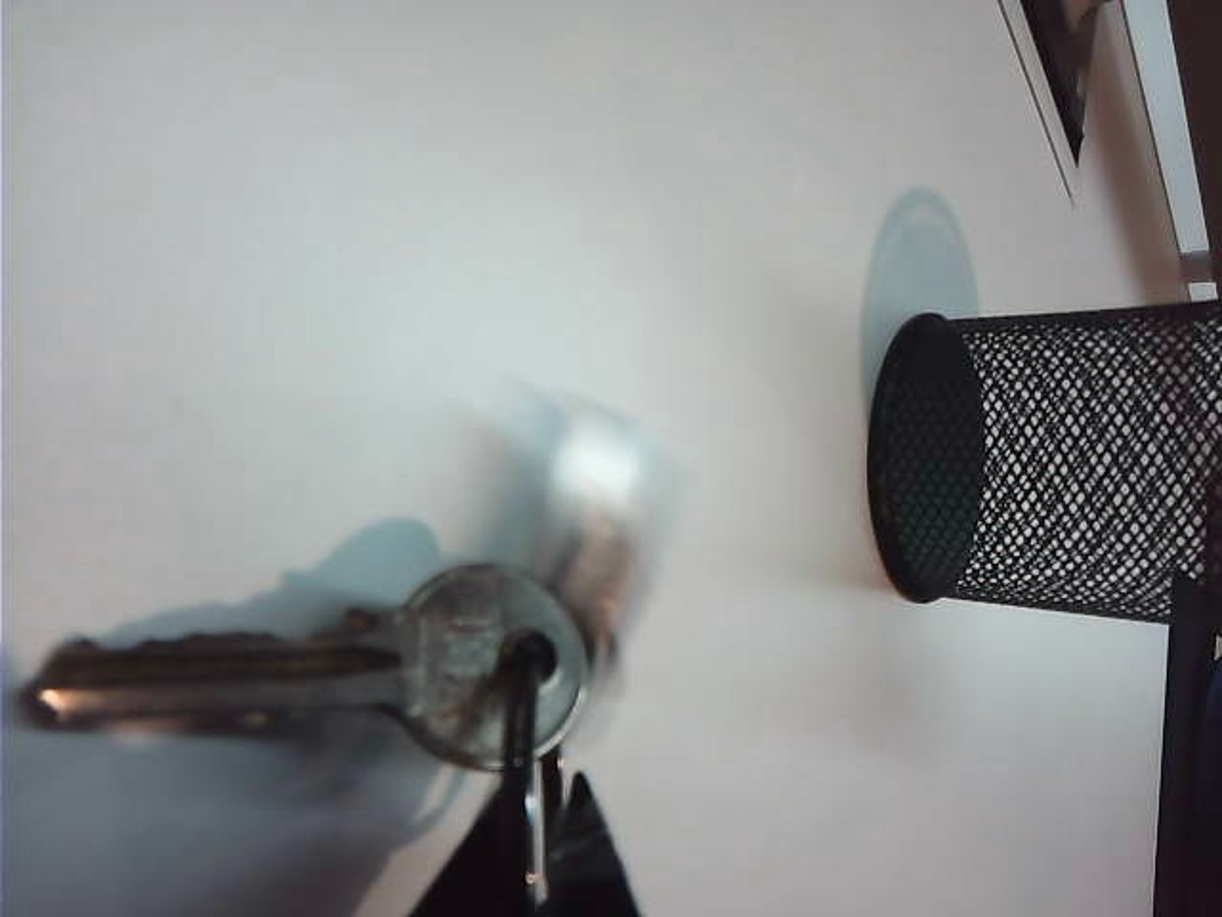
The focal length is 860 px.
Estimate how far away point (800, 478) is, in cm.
19.3
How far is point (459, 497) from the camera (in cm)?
11.8
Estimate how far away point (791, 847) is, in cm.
19.6
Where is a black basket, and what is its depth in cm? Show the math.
Location: (1045, 447)
Endpoints: (1045, 316), (1045, 606)
Size in the image = 606 - 316 = 290 px
Physical size ≈ 7.7 cm
Distance = focal length * physical size / size in the image = 860 * 7.7 / 290 = 22.8 cm
